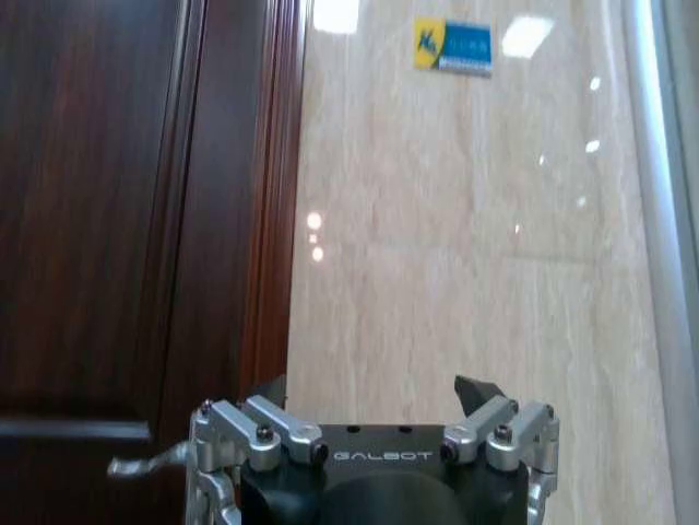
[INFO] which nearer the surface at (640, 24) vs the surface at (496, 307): surface at (496, 307)
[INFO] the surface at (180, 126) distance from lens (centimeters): 62
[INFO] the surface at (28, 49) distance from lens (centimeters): 60
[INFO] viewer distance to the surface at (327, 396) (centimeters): 51
